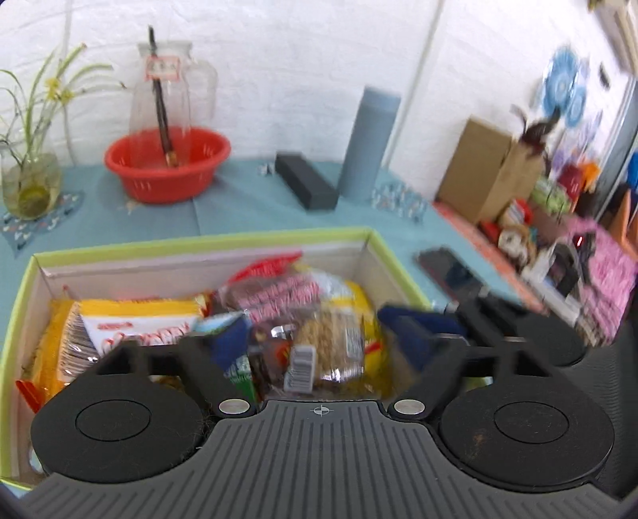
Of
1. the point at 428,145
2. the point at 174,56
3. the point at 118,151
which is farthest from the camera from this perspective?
the point at 428,145

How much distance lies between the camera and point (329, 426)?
0.052m

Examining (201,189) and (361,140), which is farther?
(361,140)

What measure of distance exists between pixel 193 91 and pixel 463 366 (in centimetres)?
43.2

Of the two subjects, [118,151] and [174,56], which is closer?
[174,56]

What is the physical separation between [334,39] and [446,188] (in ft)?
1.667

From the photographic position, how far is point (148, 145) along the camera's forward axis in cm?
35.8

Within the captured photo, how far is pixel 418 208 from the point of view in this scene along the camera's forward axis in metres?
0.523

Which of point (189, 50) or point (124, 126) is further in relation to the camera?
point (124, 126)

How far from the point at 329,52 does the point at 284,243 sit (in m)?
0.415

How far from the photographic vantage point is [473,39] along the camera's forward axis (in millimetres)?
506

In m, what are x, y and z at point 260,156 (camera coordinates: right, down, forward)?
(-0.123, -0.178, 0.539)

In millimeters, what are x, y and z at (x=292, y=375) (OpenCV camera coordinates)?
(-16, 61, 136)

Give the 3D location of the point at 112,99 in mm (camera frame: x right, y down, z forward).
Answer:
(-347, -246, 346)

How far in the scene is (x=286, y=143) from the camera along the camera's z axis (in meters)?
0.546

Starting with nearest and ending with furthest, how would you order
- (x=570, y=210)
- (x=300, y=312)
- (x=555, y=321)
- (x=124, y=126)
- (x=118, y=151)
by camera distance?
(x=555, y=321) → (x=300, y=312) → (x=118, y=151) → (x=124, y=126) → (x=570, y=210)

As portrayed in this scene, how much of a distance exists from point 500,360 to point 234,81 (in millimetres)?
512

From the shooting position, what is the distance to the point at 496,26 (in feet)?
1.608

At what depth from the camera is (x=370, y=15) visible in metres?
0.417

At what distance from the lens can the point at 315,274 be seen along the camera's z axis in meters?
0.219

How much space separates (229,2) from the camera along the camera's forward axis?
0.324 m

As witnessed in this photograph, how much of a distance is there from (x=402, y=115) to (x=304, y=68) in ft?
0.823

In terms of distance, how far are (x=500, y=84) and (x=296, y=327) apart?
843 mm
